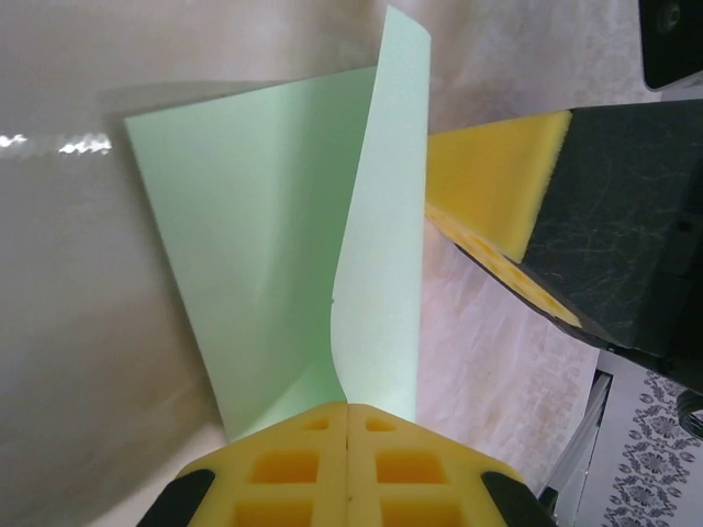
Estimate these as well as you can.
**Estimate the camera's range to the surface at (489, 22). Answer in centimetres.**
It's 13 cm away.

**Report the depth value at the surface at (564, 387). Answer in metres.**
0.36 m.

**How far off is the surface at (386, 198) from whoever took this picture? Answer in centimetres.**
10 cm.

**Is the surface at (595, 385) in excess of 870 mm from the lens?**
No

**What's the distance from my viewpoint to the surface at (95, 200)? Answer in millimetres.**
Maybe 66 mm.

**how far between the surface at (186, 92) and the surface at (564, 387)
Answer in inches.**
They're about 15 in apart.

